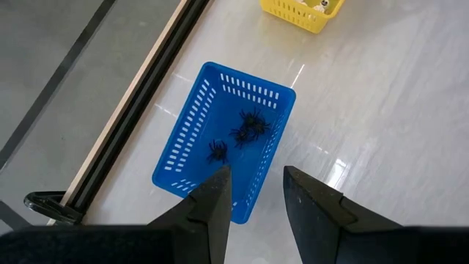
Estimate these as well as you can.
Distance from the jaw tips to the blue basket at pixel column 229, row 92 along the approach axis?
Roughly 0.219 metres.
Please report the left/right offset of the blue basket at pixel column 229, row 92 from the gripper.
It's 0.021 metres left.
